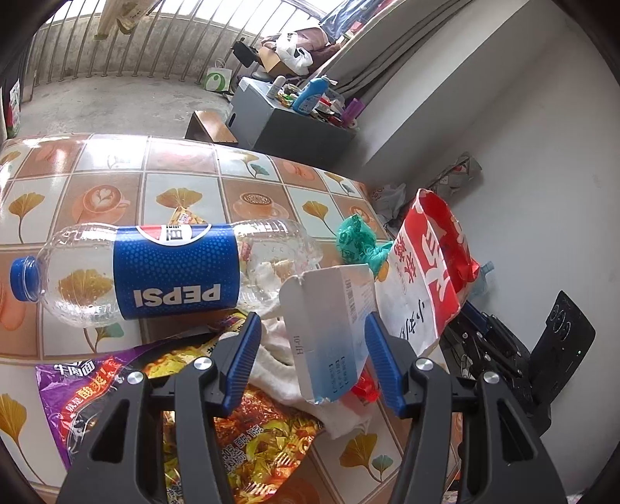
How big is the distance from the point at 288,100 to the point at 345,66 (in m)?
0.50

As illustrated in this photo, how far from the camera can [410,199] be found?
1.48 m

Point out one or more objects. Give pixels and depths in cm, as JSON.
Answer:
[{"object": "small blue-white carton", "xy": [329, 333], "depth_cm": 11.4}, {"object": "tabletop", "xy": [116, 186], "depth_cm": 18.1}, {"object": "Pepsi bottle", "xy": [163, 271], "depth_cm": 11.3}]

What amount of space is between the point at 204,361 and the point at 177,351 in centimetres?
5.7

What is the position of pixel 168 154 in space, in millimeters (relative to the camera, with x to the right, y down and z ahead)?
(-182, -137, 245)

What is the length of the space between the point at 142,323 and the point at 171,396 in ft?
0.37

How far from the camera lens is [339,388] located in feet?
0.38

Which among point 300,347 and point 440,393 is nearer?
point 440,393

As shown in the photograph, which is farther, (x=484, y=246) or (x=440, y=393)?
(x=484, y=246)

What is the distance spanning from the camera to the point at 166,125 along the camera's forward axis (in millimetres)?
968

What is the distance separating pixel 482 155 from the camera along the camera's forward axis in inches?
45.70

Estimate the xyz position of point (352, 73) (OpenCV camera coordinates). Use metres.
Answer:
(0.236, -1.059, 1.018)

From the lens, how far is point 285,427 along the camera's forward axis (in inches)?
3.87

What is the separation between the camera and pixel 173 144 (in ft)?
0.85

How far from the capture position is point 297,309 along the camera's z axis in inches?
4.15

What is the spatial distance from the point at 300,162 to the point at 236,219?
3.161ft

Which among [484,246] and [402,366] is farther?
[484,246]

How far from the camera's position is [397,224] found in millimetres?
1500
